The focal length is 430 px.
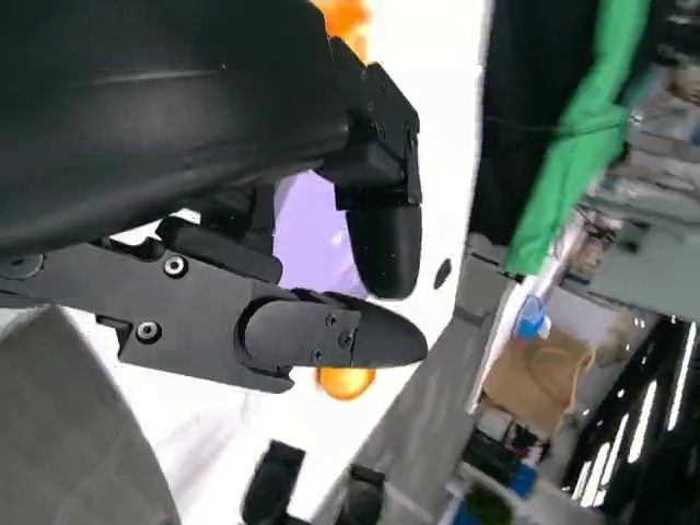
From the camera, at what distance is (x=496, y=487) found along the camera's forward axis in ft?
18.174

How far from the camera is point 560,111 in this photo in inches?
27.84

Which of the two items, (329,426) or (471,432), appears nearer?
(329,426)

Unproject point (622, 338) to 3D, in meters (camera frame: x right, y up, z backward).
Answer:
(3.747, -1.048, -5.992)

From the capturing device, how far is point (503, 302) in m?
1.037

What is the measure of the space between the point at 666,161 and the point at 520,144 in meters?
4.774

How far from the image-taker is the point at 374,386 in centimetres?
64.9

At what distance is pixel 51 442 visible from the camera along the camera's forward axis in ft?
2.842

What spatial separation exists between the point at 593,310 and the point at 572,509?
106.22 inches

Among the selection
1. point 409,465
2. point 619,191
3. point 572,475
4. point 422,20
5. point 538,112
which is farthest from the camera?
point 572,475

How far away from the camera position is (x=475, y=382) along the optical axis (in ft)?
4.159

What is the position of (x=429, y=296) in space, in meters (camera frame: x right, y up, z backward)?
(0.122, -0.054, -0.716)

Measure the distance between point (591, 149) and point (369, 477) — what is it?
89.7 centimetres

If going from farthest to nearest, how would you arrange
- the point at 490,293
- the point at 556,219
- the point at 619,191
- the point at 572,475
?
1. the point at 572,475
2. the point at 619,191
3. the point at 490,293
4. the point at 556,219

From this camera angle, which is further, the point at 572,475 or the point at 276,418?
the point at 572,475

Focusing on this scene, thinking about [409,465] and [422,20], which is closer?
[422,20]

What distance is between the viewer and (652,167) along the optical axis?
4.447 m

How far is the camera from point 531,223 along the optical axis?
85.5 cm

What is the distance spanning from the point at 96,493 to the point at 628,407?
6.061 meters

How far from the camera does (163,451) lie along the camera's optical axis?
312 mm

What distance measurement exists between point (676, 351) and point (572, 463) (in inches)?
74.25

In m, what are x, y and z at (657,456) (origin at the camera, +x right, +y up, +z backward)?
(3.306, -2.117, -4.659)

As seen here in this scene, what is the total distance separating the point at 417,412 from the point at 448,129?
3402 millimetres
